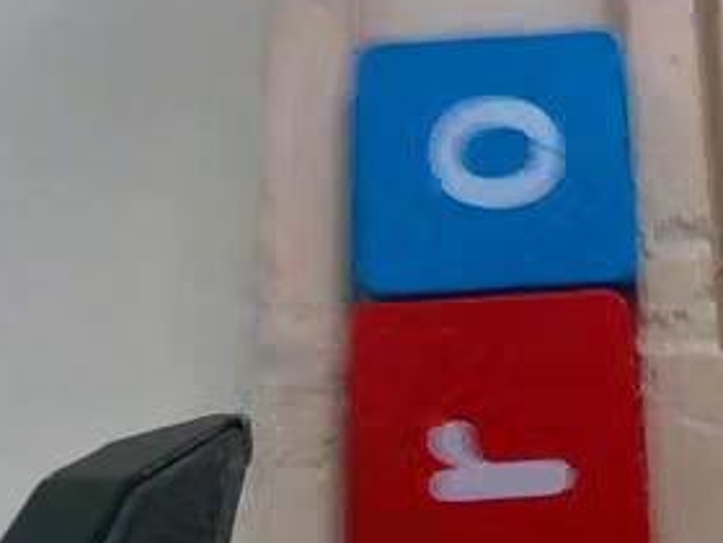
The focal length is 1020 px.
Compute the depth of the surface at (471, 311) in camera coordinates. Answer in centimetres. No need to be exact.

11 centimetres.

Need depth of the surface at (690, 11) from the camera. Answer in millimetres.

Maybe 128 millimetres.

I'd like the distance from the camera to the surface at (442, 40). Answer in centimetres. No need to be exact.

13 centimetres.

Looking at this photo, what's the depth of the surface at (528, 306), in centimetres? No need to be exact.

The camera is 11 centimetres from the surface at (528, 306).

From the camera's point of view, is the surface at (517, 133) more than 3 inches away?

Yes

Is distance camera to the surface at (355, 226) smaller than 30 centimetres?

Yes

